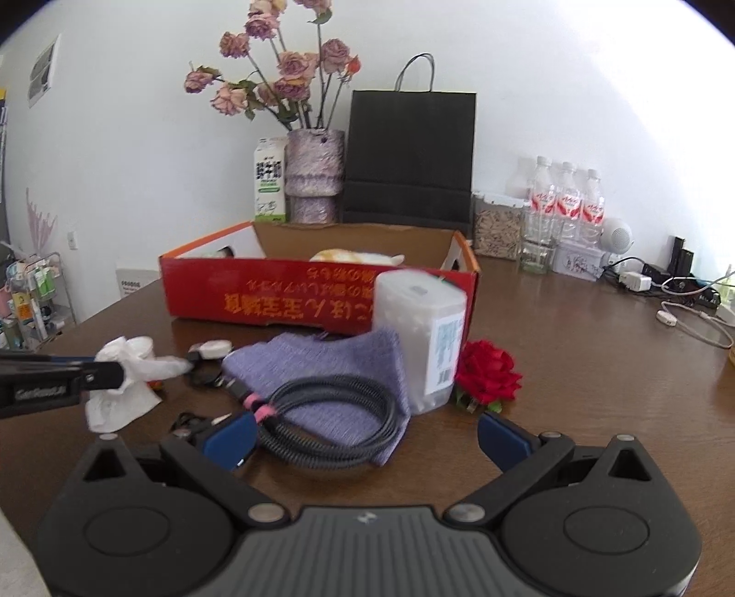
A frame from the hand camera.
From where the picture was taken, the spot at 213,299 is about 0.33 meters away.
Out of the spot at 139,255 and the spot at 257,247, closest to the camera is the spot at 257,247.
The depth gap between the spot at 400,459 and the farther spot at 325,355 is 0.09 meters.
The depth of the spot at 499,312 is 0.40 meters.
The depth of the spot at 214,316 is 0.34 meters.
